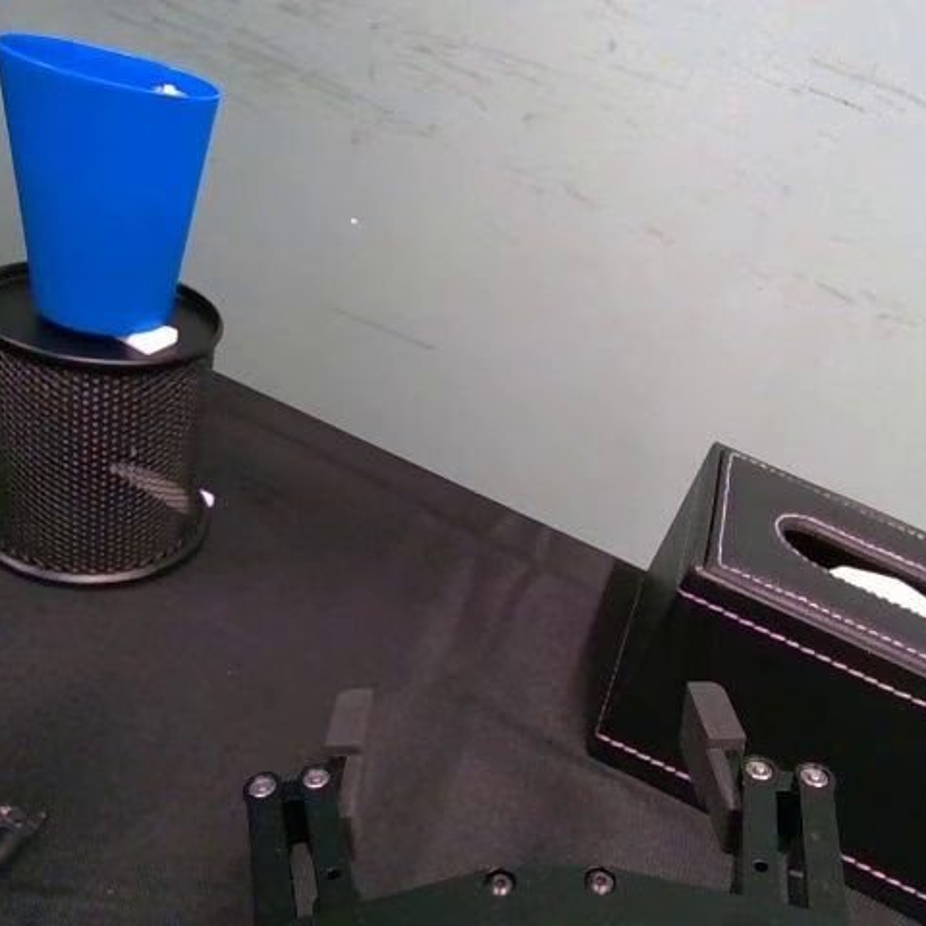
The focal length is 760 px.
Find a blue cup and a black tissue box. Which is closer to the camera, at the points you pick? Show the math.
Blue cup: pixel (103, 186), depth ~ 22.2 cm
Black tissue box: pixel (861, 674), depth ~ 25.0 cm
Compare the depths: 22.2 < 25.0
Closer: blue cup
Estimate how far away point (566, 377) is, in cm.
71.7
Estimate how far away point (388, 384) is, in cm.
77.7
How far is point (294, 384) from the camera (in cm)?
81.2
